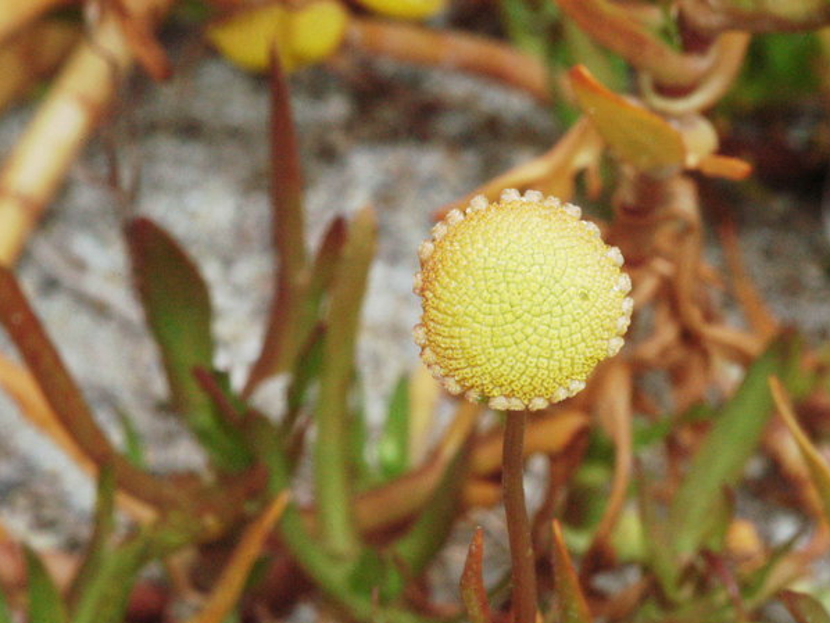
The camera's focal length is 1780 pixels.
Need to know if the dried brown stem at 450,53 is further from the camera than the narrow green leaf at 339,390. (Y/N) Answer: Y.
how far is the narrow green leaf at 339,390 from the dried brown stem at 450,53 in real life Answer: Around 4.2 cm.
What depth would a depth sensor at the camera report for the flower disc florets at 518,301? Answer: Around 7.6 cm.
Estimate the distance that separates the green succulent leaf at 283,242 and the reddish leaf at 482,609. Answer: Around 3.5 cm.
